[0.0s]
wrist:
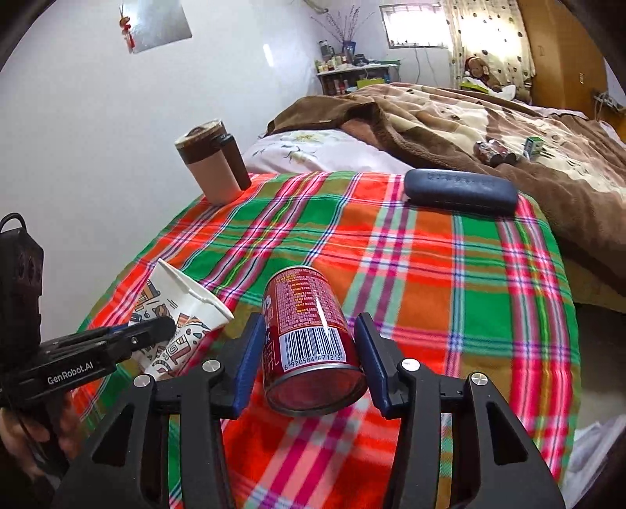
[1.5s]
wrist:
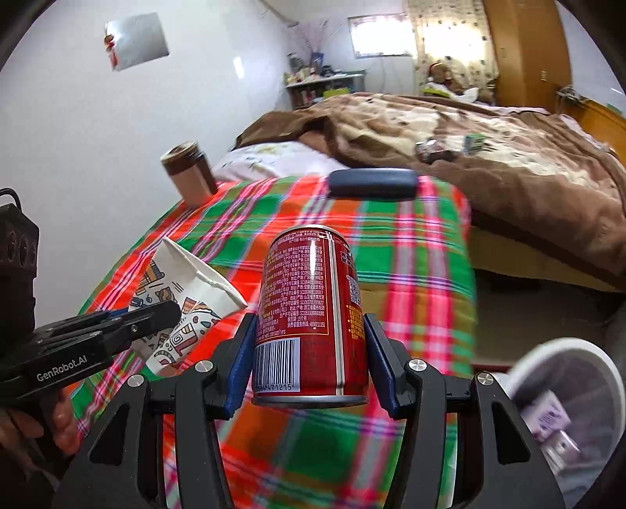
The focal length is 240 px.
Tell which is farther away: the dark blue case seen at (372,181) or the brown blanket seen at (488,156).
The brown blanket.
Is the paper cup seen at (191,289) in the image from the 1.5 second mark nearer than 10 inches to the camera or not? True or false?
True.
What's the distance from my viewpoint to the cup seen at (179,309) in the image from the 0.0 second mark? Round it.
6 inches.
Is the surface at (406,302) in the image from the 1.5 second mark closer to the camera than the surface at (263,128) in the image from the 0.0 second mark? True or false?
True.
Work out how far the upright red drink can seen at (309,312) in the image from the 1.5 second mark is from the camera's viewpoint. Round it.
4 inches.
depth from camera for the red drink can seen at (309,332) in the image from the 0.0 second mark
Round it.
4 inches.
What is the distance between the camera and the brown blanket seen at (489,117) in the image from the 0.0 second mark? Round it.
25 inches.
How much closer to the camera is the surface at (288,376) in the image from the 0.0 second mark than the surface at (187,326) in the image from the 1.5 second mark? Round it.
3 inches.
